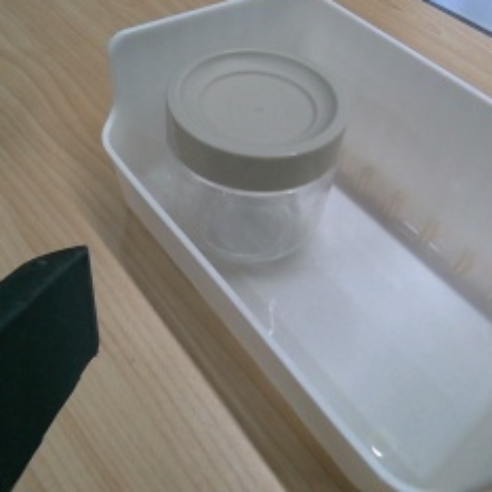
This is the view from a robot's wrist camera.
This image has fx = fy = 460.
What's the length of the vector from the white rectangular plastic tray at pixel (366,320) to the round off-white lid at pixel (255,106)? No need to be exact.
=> about 12 cm
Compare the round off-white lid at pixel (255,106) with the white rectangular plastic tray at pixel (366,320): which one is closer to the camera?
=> the round off-white lid
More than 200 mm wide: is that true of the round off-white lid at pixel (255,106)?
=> no
